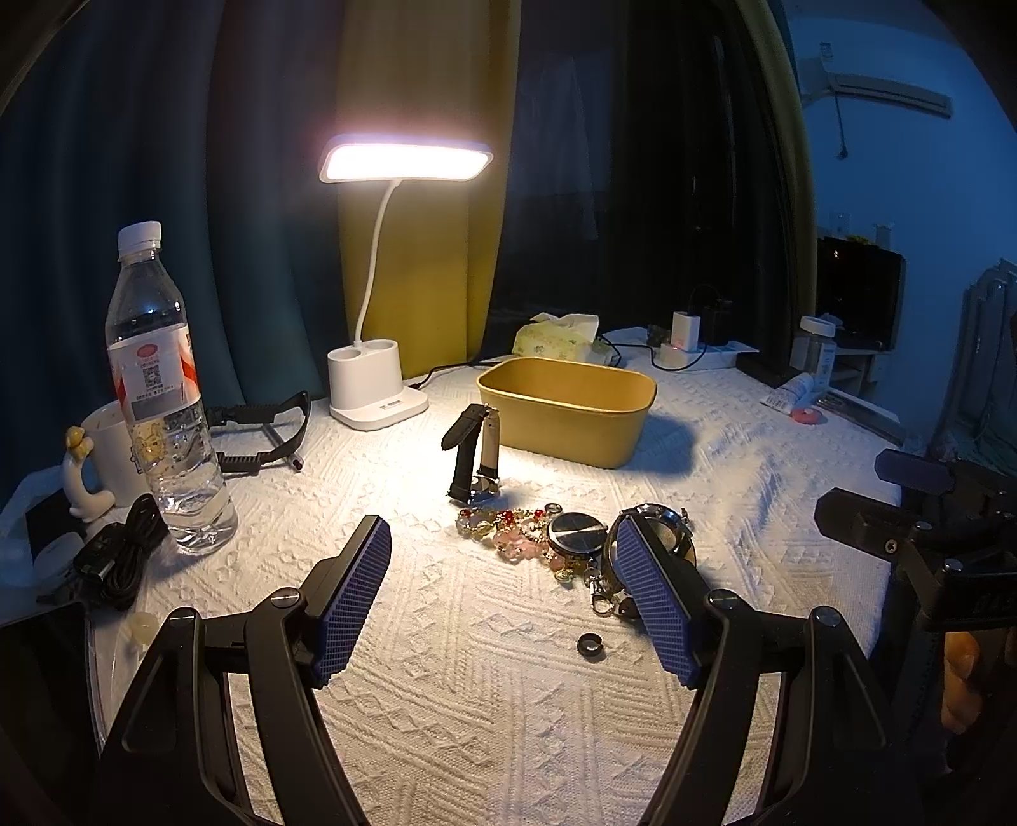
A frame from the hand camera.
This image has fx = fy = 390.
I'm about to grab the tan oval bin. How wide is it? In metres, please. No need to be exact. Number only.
0.14
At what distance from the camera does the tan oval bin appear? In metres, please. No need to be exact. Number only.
0.31
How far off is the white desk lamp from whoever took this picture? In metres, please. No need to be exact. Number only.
0.42
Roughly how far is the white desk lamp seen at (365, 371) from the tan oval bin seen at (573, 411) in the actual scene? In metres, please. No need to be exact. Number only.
0.24
